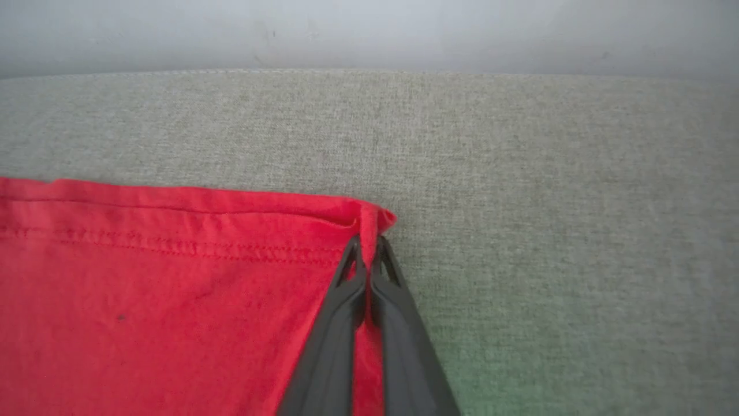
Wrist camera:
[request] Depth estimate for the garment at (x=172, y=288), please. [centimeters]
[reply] Approximately 12.8 centimeters
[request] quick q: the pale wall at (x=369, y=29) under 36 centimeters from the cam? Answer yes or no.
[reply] Yes
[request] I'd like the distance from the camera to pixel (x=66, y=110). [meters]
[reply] Approximately 0.183 meters
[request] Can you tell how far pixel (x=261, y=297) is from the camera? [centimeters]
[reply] Approximately 12.5 centimeters
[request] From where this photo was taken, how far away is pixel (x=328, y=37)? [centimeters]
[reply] Approximately 22.6 centimeters
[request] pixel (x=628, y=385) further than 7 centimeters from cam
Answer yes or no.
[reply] Yes
